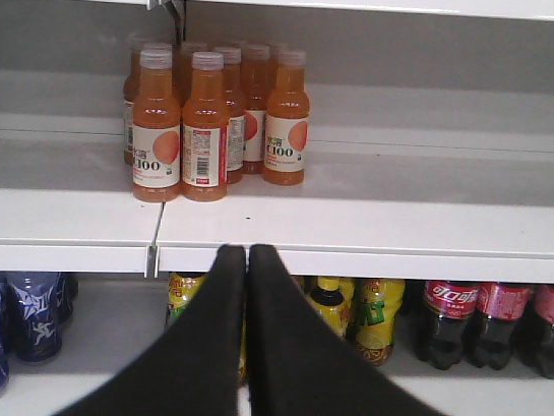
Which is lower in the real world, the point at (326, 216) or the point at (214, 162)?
the point at (326, 216)
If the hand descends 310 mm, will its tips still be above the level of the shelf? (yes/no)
no
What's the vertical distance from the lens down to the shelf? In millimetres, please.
311 mm
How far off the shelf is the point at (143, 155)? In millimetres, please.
66 mm
